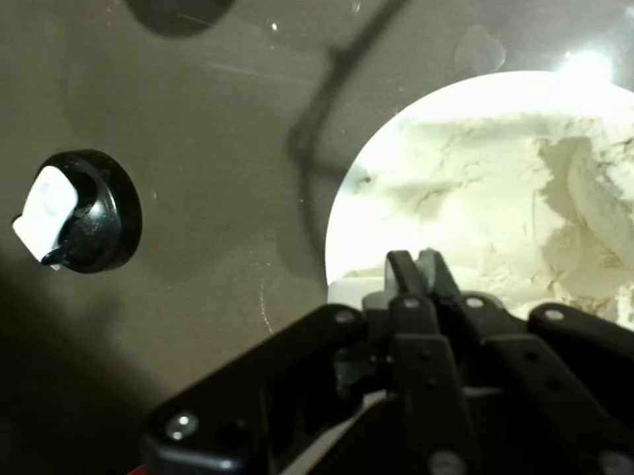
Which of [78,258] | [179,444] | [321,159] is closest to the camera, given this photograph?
[179,444]

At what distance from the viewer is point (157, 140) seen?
1.166 feet

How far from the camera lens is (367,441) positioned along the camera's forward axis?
8.4 centimetres

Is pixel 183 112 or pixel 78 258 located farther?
pixel 78 258

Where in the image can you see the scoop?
(354, 291)

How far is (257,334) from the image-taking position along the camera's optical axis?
1.154 ft

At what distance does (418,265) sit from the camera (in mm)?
160

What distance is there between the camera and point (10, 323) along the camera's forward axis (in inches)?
18.75

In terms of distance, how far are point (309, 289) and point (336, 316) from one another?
0.21 metres

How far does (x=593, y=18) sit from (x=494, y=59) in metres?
0.05

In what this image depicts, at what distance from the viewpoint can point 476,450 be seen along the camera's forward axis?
0.07 metres

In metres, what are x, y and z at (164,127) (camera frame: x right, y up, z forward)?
(-0.109, 0.079, 0.350)

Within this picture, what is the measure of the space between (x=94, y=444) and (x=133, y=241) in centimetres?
21.2

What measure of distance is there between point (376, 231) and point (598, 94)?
9.8cm

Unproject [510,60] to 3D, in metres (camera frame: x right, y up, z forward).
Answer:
(0.099, 0.091, 0.247)

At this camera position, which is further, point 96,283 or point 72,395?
point 72,395

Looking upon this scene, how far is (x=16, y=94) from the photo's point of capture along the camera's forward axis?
1.341 feet

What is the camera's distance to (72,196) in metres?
0.33
